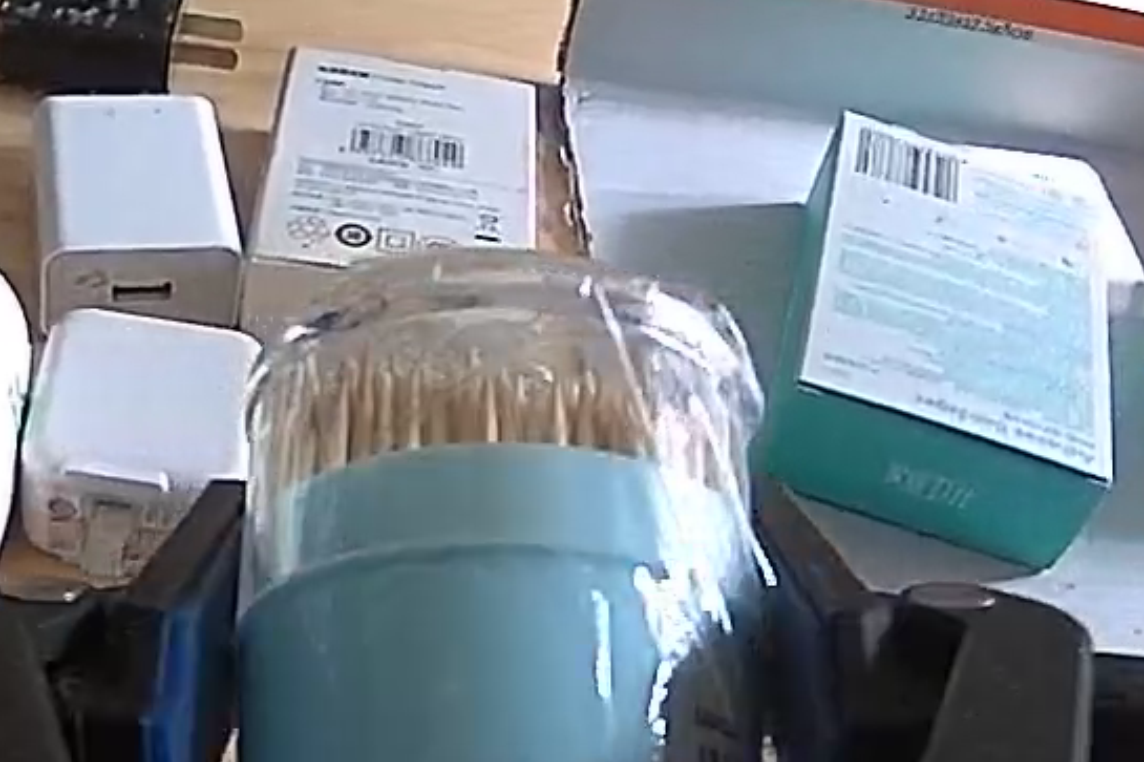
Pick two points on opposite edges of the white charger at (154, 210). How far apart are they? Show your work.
True size ≈ 4.0 cm
Edge pixels: (37, 212), (234, 209)
Size in the image = √((234 - 37)² + (212 - 209)²) = 197 px
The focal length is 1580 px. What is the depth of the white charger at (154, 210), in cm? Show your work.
Depth = focal length × true size / size in the image = 1580 × 4.0 / 197 = 32.1 cm
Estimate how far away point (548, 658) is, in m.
0.109
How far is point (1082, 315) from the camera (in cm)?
32.9
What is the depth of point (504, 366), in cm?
12.7
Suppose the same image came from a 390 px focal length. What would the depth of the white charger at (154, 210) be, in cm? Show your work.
Depth = focal length × true size / size in the image = 390 × 4.0 / 197 = 7.9 cm
